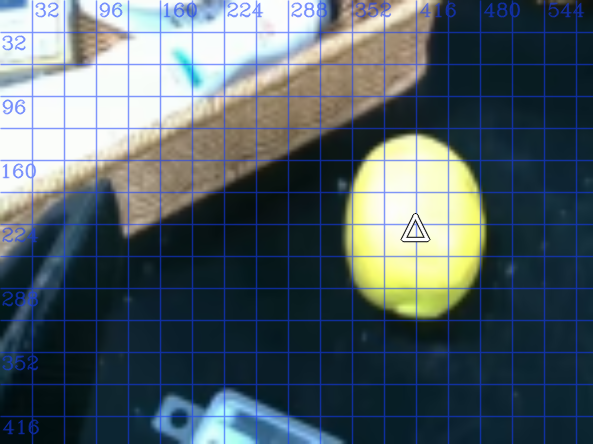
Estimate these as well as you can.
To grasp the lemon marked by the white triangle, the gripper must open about 58 millimeters.
